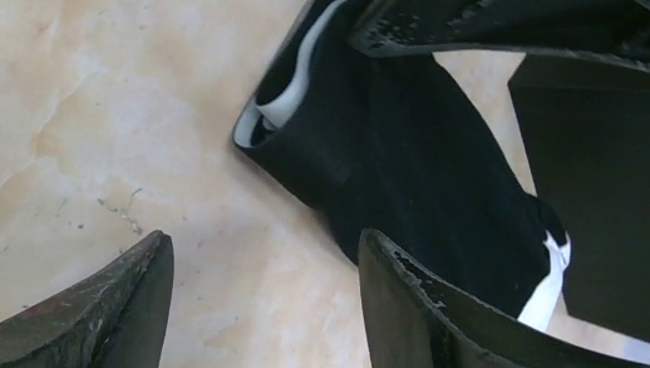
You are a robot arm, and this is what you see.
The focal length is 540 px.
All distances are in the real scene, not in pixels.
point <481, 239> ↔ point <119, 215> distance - 159mm
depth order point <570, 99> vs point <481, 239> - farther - point <570, 99>
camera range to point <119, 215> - 153mm
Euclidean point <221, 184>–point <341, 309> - 91mm
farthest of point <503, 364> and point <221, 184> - point <221, 184>
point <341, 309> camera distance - 237mm
